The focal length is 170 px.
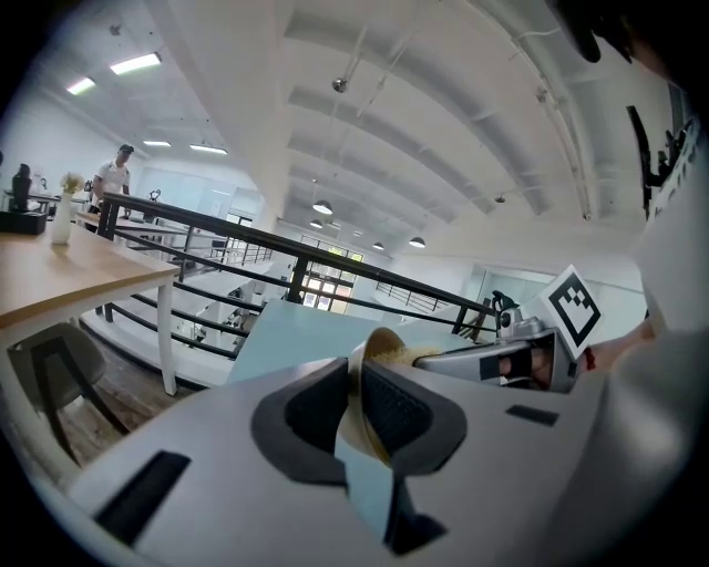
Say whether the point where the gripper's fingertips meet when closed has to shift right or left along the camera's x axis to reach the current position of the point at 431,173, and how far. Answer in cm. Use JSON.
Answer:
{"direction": "right", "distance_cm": 194.9}

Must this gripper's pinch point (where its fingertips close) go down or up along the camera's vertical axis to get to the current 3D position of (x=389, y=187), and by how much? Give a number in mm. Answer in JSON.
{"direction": "up", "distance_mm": 2819}

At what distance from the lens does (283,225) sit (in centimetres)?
681.6

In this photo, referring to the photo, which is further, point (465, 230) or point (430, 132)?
point (465, 230)

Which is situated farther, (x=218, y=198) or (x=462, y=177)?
(x=218, y=198)

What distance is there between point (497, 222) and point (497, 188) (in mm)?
1400

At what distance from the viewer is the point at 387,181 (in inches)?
175.47

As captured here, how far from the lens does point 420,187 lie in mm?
4319

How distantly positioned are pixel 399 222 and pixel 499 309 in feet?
18.521

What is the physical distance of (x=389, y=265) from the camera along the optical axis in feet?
24.912

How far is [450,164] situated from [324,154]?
3244mm

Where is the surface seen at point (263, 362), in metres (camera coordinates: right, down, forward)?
(-0.175, 0.160, 0.277)

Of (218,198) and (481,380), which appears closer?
(481,380)

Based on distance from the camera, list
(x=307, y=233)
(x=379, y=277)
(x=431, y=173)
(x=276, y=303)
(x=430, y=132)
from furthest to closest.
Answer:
1. (x=307, y=233)
2. (x=431, y=173)
3. (x=430, y=132)
4. (x=379, y=277)
5. (x=276, y=303)

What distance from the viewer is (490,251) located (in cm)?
431.5

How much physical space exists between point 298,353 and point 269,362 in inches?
3.08

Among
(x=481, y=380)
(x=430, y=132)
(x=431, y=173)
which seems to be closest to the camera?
(x=481, y=380)

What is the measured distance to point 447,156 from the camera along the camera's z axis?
9.730 ft

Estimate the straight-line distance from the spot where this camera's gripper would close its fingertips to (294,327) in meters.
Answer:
0.424

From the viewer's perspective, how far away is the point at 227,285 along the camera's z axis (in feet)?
9.376

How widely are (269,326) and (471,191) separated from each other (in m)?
5.297

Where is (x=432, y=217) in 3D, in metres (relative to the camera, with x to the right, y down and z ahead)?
(2.799, -2.222, 5.535)

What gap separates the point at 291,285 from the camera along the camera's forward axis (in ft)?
2.842

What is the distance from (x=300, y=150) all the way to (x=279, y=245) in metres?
4.689

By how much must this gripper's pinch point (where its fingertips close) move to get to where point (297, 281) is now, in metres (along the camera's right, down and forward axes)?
(-0.317, -0.038, 0.761)

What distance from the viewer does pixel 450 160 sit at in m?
3.014

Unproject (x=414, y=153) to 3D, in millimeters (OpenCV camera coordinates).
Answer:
(1385, -2916, 3221)
